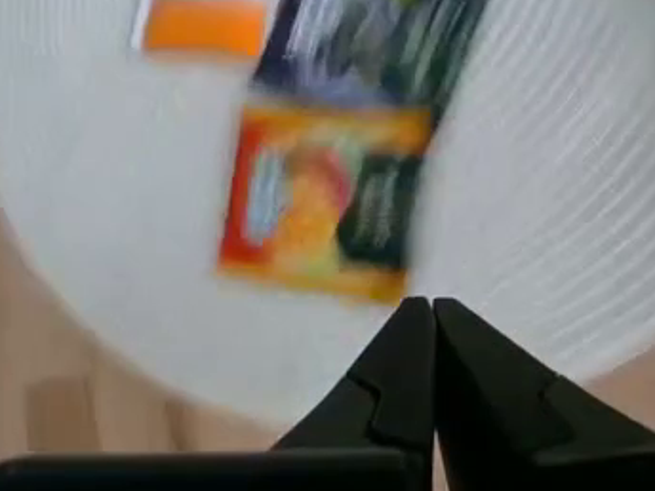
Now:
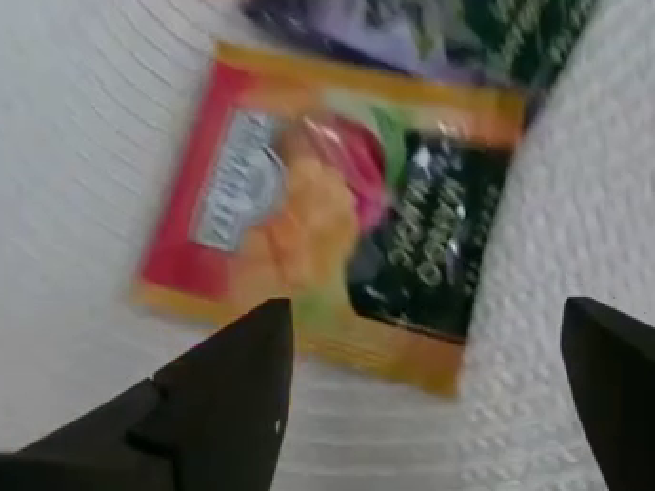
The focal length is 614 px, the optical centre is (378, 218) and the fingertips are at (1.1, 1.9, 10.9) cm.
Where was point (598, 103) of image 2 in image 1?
[478, 108]
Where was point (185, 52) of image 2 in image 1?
[224, 114]
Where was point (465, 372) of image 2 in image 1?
[407, 291]
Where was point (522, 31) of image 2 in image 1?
[424, 66]
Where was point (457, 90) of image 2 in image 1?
[388, 113]
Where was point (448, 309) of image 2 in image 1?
[391, 255]
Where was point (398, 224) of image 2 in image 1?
[361, 207]
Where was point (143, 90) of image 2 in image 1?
[204, 142]
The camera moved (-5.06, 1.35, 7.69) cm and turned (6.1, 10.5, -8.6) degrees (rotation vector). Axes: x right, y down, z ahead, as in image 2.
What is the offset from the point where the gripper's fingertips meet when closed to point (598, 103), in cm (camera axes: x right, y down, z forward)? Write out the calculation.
In image 1: (478, 108)
Lens distortion: small
Corrected for the turn = (478, 108) rotated by (-6.1, -10.5, 8.6) degrees = (374, 183)
Parallax in x = 374 - 598 = -224 px
Pixels from centre = 374 - 378 = -4 px
Depth = (focal length × move right - pixels from centre × move ahead) / parallax = (614 × (-5.06) - (-4) × 7.69) / (-224) = (-3106.84 - (-30.76)) / (-224) = -3076.08 / (-224) = 13.7 cm
Right of the camera = (x - centre x) × depth / focal length = (598 - 378) × 13.7 / 614 = 4.9 cm
Down from the camera = (y - centre y) × depth / focal length = (103 - 218) × 13.7 / 614 = -2.6 cm
From the fingertips = (right, down, depth) - fingertips = (4.9, -2.6, 13.7) - (1.1, 1.9, 10.9) = (3.8, -4.5, 2.8) cm
Between the fingers? no
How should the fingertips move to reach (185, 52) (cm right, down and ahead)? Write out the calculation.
In image 1: (224, 114)
Lens distortion: small
Corrected for the turn = (224, 114) rotated by (-6.1, -10.5, 8.6) degrees = (115, 144)
Parallax in y = 144 - 52 = 92 px
Pixels from centre = 144 - 218 = -74 px
Depth = (focal length × move down - pixels from centre × move ahead) / parallax = (614 × 1.35 - (-74) × 7.69) / 92 = (828.9 - (-569.06)) / 92 = 1397.96 / 92 = 15.2 cm
Right of the camera = (x - centre x) × depth / focal length = (185 - 378) × 15.2 / 614 = -4.8 cm
Down from the camera = (y - centre y) × depth / focal length = (52 - 218) × 15.2 / 614 = -4.1 cm
From the fingertips = (right, down, depth) - fingertips = (-4.8, -4.1, 15.2) - (1.1, 1.9, 10.9) = (-5.9, -6.0, 4.3) cm
Between the fingers? no
